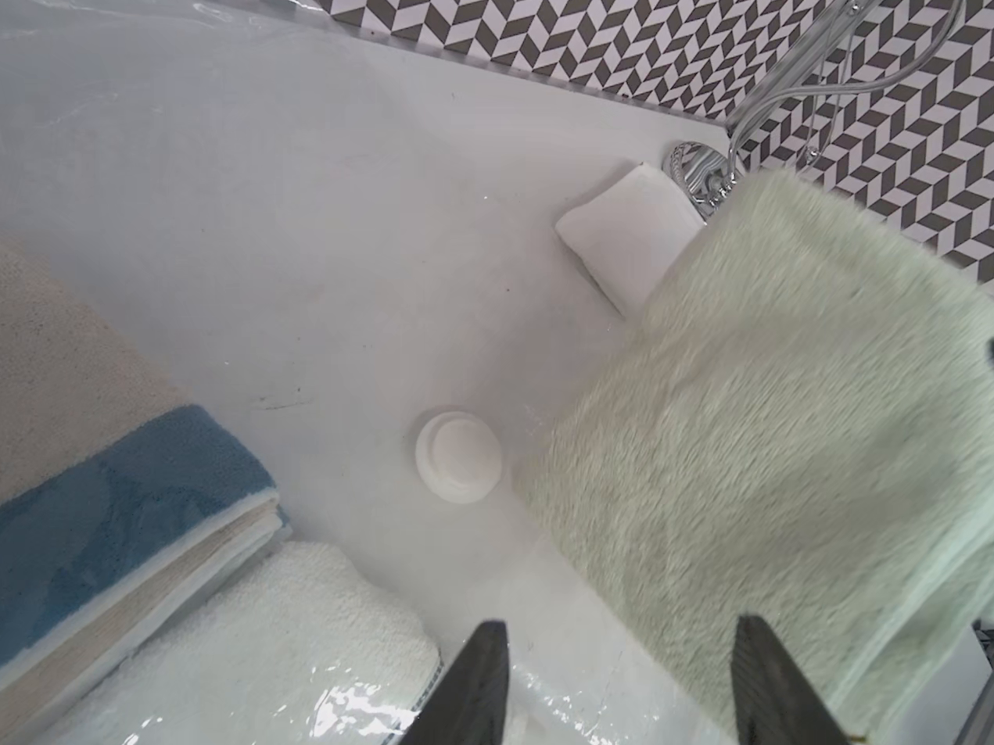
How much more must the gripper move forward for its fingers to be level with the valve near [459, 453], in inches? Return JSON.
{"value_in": 7.9}
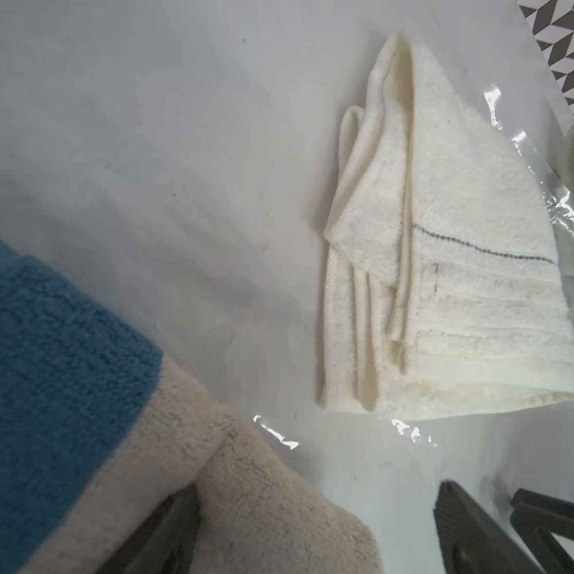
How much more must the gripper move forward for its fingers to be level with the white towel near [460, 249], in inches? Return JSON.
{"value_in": 4.2}
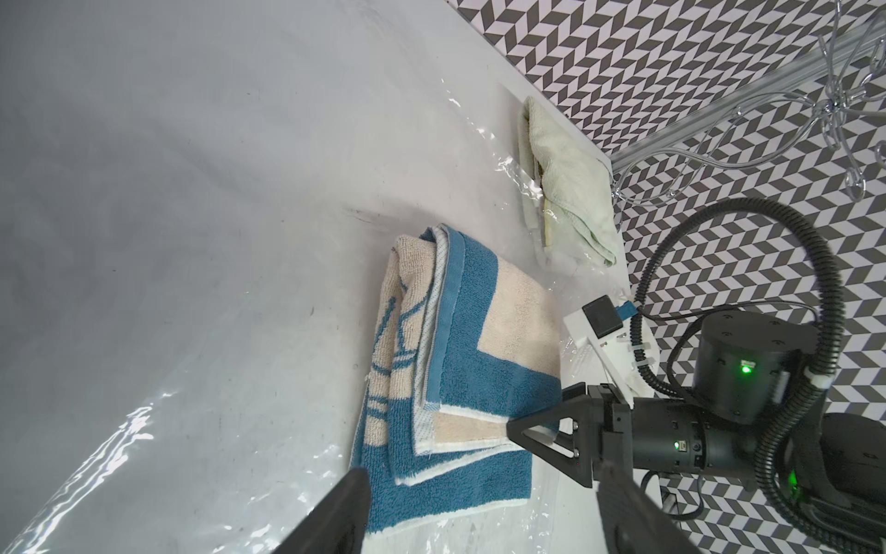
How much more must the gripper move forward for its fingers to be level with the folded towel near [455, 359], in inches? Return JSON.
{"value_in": 4.7}
